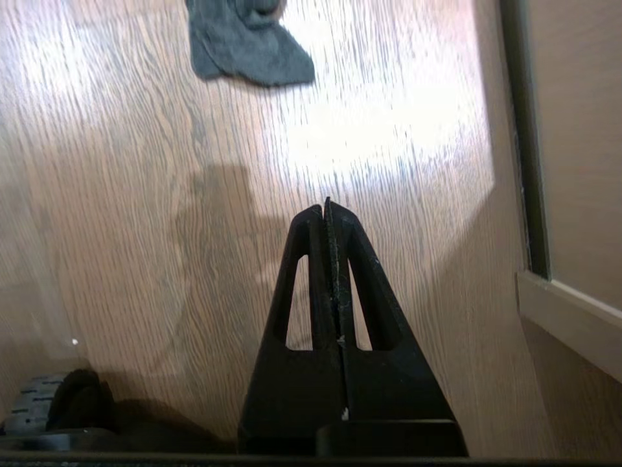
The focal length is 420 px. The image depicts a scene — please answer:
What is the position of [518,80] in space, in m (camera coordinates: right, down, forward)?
(0.236, -0.175, 0.487)

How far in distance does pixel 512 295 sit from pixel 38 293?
627 millimetres

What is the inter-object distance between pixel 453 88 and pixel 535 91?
96mm

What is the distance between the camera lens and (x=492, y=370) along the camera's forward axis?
0.573 meters

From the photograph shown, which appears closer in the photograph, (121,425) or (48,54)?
(48,54)

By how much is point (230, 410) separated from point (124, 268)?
24.6cm

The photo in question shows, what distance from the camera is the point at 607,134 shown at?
37.5cm

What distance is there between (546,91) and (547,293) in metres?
0.220

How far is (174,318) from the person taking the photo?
1.818 feet

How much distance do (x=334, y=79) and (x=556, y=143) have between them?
0.257m

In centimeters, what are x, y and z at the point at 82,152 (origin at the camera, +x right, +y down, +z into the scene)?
(-29.1, -10.3, 51.2)

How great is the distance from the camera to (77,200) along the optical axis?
0.521 metres

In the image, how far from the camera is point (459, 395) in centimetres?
58.0

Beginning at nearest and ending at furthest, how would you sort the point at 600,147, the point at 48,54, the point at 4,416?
the point at 600,147
the point at 48,54
the point at 4,416

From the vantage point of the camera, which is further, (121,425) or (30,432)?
(121,425)

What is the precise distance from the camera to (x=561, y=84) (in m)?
0.422

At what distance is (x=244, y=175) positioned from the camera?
528 mm

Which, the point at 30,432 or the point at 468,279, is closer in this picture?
the point at 30,432

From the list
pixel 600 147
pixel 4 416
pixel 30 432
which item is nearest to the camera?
pixel 600 147

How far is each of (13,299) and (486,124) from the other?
66.2 cm

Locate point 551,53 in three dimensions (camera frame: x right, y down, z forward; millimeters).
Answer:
(240, -181, 428)

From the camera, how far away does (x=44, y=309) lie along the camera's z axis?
0.544 metres

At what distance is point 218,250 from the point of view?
542 mm
